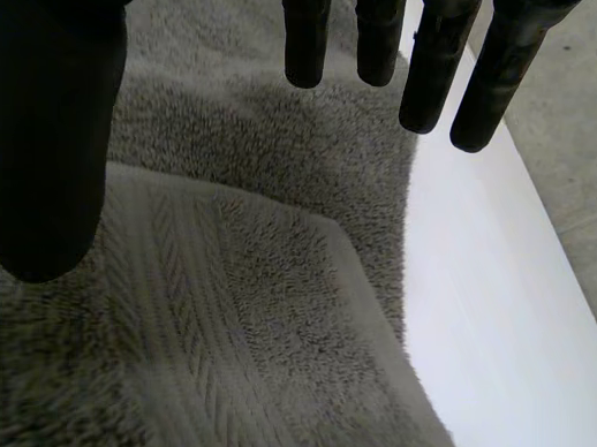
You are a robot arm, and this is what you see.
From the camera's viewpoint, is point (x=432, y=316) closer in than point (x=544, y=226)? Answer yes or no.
yes

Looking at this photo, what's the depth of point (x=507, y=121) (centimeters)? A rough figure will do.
60 centimeters

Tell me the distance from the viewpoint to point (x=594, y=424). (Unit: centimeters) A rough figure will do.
35 centimeters

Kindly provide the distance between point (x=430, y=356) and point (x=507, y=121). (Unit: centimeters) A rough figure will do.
46 centimeters

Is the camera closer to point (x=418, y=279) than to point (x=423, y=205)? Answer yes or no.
yes

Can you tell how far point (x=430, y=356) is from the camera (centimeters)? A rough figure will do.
24 centimeters

